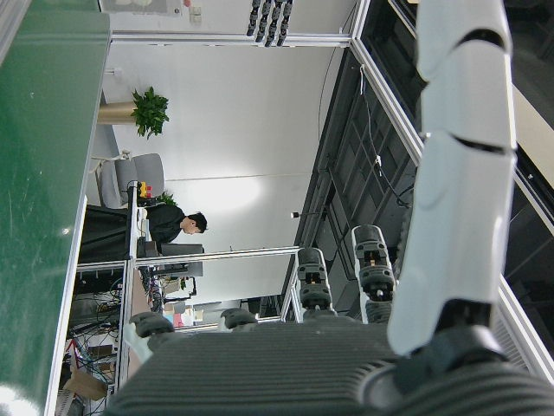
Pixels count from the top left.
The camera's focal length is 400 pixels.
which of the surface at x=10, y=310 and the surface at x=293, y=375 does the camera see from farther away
The surface at x=10, y=310.
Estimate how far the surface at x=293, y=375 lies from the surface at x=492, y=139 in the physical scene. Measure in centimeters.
Roughly 8 cm.
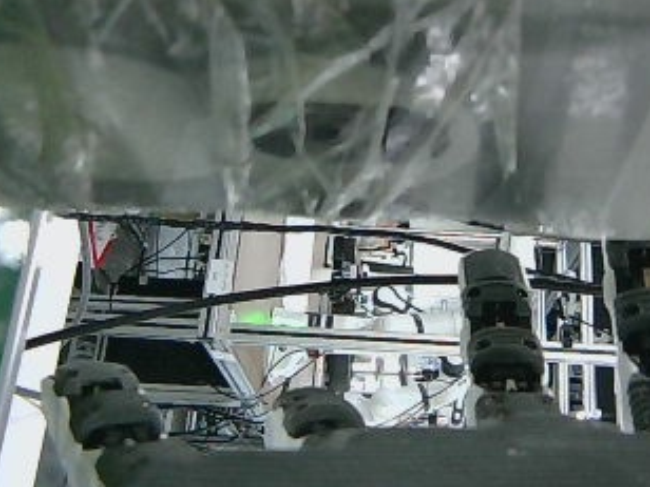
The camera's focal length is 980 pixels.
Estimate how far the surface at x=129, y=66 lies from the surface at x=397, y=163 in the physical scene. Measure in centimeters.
Roughly 4 cm.
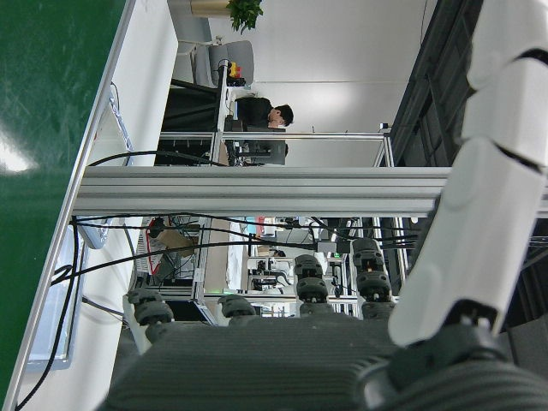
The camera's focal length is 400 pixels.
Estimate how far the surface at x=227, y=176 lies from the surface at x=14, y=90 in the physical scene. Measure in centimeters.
Roughly 28 cm.
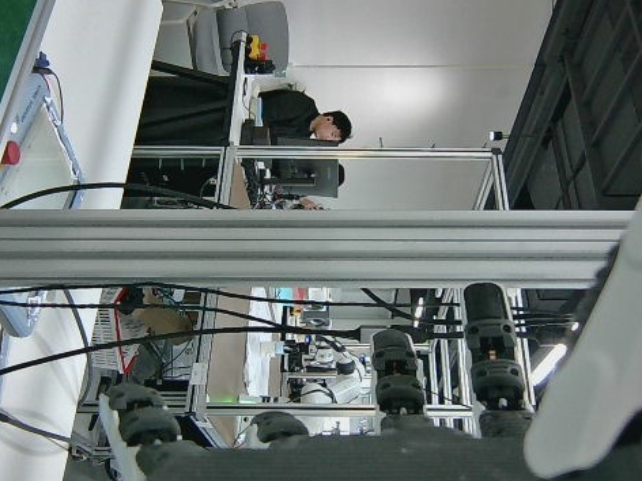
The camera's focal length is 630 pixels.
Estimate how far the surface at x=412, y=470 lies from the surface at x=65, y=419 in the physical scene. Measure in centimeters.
Roughly 115 cm.
